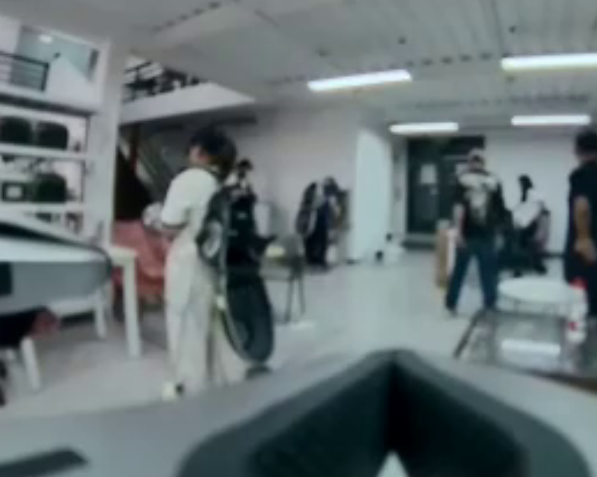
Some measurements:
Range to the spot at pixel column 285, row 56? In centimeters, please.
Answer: ~409.9 centimeters
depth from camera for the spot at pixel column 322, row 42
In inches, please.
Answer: ~141.2 inches
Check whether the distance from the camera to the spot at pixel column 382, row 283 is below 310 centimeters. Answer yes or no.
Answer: no
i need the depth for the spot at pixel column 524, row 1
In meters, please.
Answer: ~2.037 meters
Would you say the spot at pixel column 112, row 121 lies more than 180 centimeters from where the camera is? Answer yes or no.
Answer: yes
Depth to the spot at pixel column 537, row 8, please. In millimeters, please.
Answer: ~2075 millimeters
